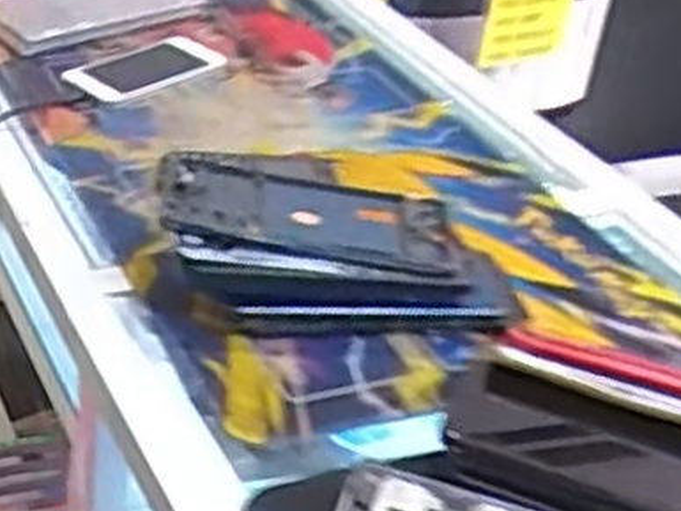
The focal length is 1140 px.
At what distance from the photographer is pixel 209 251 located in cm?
59.1

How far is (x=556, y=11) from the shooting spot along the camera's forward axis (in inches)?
58.32

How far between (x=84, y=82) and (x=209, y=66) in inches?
4.03

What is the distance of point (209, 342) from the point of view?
60.1cm

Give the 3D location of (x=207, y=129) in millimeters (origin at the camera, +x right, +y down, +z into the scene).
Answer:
(-93, -86, 797)

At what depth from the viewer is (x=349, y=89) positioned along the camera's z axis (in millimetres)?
903

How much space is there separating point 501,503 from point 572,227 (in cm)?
31.9

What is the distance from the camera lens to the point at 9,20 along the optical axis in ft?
2.812

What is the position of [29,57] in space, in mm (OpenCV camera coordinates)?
(-235, -151, 855)

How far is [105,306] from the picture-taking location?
2.050 feet

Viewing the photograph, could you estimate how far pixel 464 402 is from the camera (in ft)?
1.901

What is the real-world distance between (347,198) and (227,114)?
0.671 ft

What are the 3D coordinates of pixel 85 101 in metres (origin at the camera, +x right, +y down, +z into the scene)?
(-0.179, -0.109, 0.800)

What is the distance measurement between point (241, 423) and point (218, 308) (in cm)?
8.1

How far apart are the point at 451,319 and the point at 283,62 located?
0.342 m

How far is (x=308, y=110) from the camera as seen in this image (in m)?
0.857

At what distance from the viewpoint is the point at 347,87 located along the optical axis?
90.3 cm

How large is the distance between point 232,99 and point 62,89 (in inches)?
4.95
